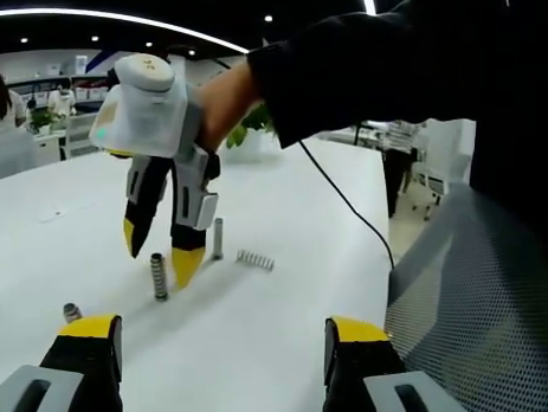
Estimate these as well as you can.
<question>Camera distance of the spot at (187, 306)?
Options: 9.6 inches | 6.7 inches</question>
<answer>9.6 inches</answer>
<question>Camera distance of the spot at (392, 275)?
Options: 13.9 inches | 8.8 inches</question>
<answer>13.9 inches</answer>
<question>Camera distance of the spot at (339, 349)?
Options: 3.3 inches | 1.6 inches</question>
<answer>3.3 inches</answer>
<question>Camera distance of the spot at (355, 6)?
Options: 201.6 inches | 117.8 inches</question>
<answer>117.8 inches</answer>
<question>Camera distance of the spot at (76, 270)?
Options: 9.8 inches | 20.1 inches</question>
<answer>9.8 inches</answer>
